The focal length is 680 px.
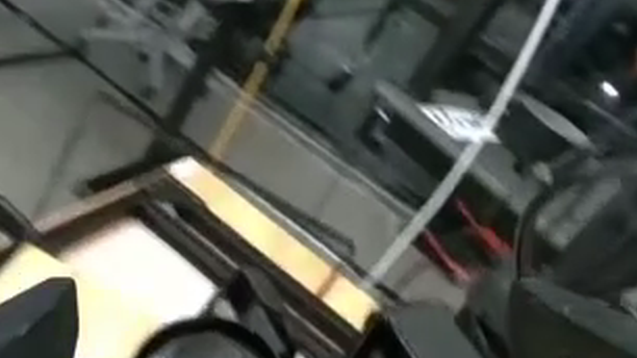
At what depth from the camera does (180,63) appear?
2.846m

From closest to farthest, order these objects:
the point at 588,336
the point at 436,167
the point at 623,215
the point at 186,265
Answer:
the point at 588,336 → the point at 623,215 → the point at 186,265 → the point at 436,167

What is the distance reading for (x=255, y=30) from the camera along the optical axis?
216.0cm

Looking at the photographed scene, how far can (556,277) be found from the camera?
0.411m

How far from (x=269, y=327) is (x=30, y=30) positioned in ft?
9.227

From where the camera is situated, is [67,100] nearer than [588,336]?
No

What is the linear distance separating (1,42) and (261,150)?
1195mm

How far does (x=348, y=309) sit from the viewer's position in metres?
0.723

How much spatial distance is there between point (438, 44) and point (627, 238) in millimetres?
698

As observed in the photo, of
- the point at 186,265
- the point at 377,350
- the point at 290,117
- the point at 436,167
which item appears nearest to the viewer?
the point at 377,350

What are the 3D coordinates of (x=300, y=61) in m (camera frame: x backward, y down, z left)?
(-3.525, -0.610, 0.104)

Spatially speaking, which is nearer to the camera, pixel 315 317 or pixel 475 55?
pixel 315 317

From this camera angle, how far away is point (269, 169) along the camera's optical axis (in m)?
2.927

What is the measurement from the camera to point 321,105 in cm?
352.5

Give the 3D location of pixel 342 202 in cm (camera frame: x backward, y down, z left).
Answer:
(-305.2, 10.7, -9.5)

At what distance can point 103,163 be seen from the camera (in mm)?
2236

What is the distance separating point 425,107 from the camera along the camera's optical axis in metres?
1.044

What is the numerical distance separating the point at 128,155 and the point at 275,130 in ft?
3.510

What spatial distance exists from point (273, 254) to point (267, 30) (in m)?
1.592

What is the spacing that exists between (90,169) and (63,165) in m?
0.095

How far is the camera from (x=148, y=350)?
9.28 inches

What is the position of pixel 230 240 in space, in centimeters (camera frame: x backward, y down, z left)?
(-69.7, 6.4, 9.4)
